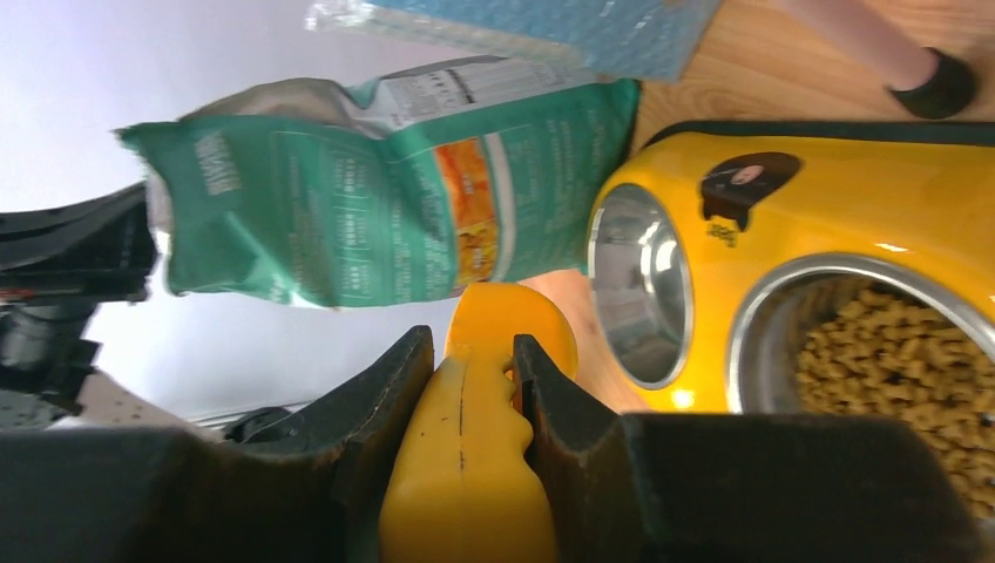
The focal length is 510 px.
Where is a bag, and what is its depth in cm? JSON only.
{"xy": [405, 187], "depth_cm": 33.6}
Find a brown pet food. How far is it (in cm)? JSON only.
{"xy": [889, 363], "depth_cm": 19.8}
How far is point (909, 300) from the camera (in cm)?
19.0
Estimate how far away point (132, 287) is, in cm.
40.2
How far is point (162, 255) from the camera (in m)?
0.30
